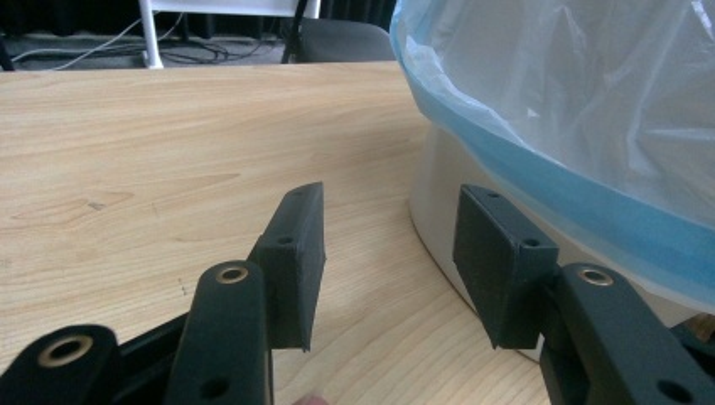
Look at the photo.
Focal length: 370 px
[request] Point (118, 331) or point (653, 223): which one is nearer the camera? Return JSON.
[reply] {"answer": "point (653, 223)"}
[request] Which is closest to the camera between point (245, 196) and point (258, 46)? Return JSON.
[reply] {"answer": "point (245, 196)"}
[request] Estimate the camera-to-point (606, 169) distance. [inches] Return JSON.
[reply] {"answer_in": 5.0}
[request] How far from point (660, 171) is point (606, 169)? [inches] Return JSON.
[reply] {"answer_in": 0.6}
